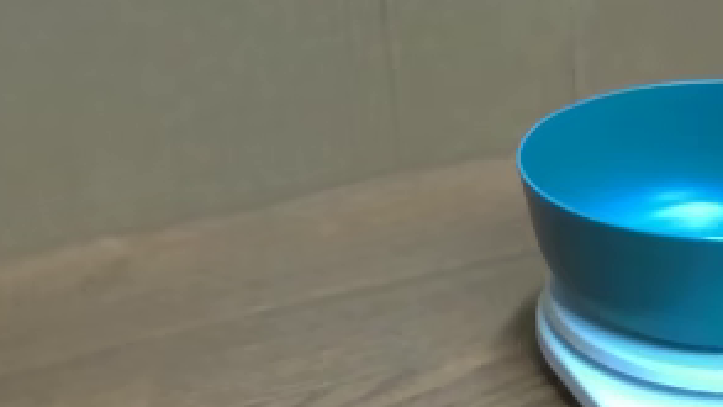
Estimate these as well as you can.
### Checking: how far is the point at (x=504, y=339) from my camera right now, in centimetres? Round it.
Approx. 42 cm.

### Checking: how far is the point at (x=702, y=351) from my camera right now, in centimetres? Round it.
Approx. 33 cm.

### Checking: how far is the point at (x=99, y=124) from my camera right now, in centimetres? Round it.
Approx. 58 cm.

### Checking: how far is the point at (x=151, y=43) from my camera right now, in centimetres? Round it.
Approx. 57 cm.

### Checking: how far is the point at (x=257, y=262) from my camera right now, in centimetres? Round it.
Approx. 53 cm.

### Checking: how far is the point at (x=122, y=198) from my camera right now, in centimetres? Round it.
Approx. 60 cm.

